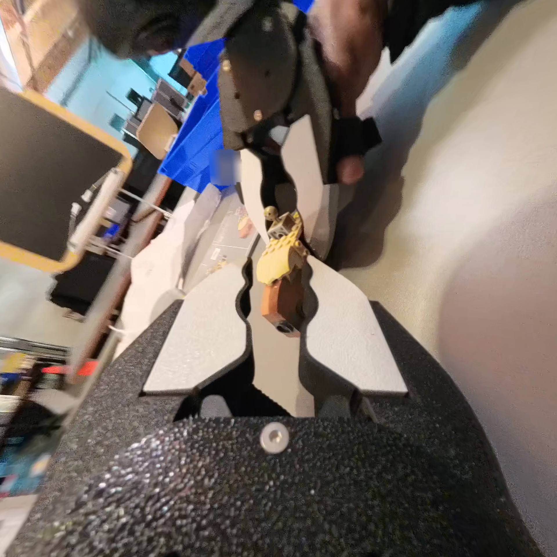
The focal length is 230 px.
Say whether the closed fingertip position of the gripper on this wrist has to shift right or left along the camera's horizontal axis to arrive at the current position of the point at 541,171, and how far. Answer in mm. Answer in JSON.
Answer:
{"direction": "right", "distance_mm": 133}

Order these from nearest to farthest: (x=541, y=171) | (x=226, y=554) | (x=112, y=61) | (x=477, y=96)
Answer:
1. (x=226, y=554)
2. (x=541, y=171)
3. (x=477, y=96)
4. (x=112, y=61)

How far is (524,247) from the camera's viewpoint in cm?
11.1

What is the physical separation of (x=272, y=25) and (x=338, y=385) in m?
0.18

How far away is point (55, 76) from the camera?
4.61 meters

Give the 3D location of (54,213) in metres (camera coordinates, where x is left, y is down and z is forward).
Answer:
(0.483, -0.140, 0.505)

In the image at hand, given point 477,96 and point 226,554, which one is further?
point 477,96

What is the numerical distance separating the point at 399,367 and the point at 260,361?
150mm

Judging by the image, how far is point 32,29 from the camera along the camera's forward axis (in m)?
4.07

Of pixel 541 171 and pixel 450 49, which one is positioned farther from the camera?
pixel 450 49

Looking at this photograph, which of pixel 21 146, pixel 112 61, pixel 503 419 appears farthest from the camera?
pixel 112 61

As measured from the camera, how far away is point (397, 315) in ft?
0.46

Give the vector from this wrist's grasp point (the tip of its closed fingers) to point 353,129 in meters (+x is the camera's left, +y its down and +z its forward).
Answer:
(-0.048, -0.083, 0.004)

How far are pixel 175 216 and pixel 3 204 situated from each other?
1.055 ft

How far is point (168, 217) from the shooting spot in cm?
61.9

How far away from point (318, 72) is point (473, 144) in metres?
0.11

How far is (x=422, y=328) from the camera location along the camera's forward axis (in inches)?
5.00

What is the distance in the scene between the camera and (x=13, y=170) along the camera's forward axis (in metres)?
0.48

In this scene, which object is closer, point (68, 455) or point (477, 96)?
point (68, 455)

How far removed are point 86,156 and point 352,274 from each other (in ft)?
2.16

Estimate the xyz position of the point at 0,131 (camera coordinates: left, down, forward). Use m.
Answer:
(0.560, -0.296, 0.470)

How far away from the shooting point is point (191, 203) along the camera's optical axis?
1.911 ft

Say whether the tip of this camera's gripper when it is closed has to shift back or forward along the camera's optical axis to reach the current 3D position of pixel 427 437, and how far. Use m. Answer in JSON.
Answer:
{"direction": "back", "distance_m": 0.090}

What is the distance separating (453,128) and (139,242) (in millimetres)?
1846

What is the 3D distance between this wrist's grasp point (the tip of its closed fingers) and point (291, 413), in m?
0.11

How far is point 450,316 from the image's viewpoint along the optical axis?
0.396 ft

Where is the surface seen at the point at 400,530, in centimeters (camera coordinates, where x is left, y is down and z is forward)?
(-2.0, 4.1, 3.8)
